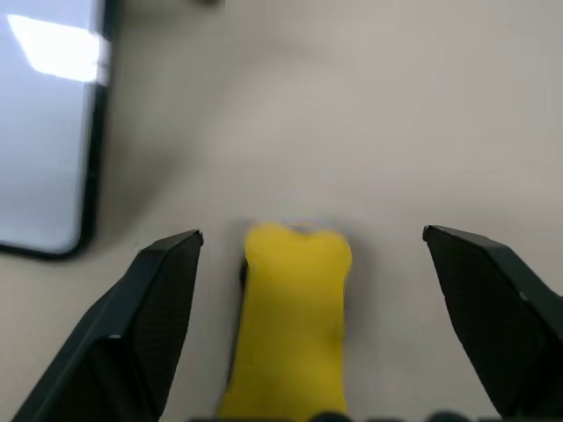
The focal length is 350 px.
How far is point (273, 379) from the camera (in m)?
0.105
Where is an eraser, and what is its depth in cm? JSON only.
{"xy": [290, 317], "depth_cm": 11.1}
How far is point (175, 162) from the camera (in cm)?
12.6
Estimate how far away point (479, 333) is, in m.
0.076
